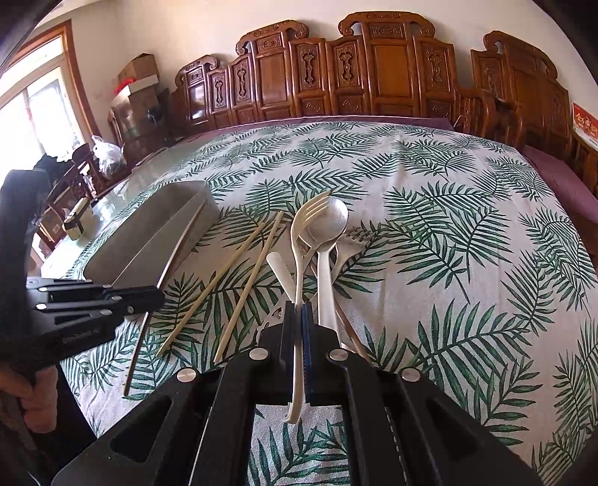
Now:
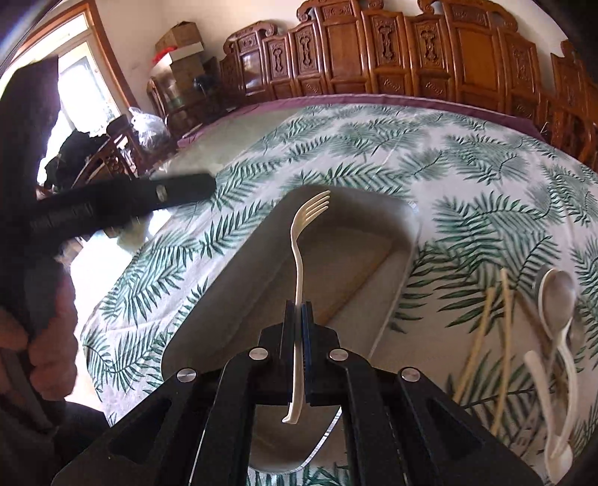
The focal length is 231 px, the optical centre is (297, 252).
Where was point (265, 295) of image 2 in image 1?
[144, 246]
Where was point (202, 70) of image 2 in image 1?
[156, 101]
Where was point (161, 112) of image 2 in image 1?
[119, 141]
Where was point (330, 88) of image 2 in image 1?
[261, 115]
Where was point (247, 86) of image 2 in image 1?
[193, 117]
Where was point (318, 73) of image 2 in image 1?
[251, 102]
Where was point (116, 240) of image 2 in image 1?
[76, 242]
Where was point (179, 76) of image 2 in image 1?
[136, 106]
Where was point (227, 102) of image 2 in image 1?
[176, 132]
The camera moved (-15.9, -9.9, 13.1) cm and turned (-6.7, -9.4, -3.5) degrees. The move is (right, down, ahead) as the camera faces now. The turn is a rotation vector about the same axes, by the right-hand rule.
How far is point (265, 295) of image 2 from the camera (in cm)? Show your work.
In image 1: (144, 246)
Lens distortion: too large to triangulate
Depth ~ 20.9 cm
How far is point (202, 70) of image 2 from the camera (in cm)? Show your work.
In image 1: (156, 101)
Lens distortion: too large to triangulate
Depth ~ 131.7 cm
